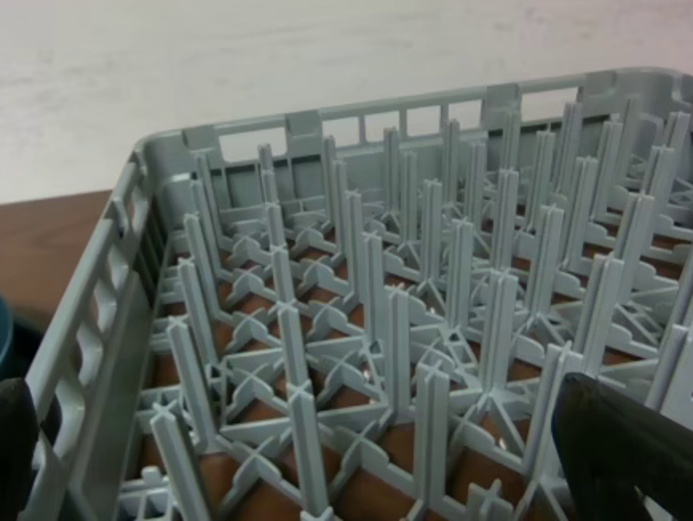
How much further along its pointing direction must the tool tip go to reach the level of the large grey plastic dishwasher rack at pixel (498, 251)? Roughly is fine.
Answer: about 0.26 metres
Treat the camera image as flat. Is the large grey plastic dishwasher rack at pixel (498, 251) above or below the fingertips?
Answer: above
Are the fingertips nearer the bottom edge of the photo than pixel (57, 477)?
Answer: no
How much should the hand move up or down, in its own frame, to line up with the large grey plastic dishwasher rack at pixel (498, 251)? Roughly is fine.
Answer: 0.10 metres down
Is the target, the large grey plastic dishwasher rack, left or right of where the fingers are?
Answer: right
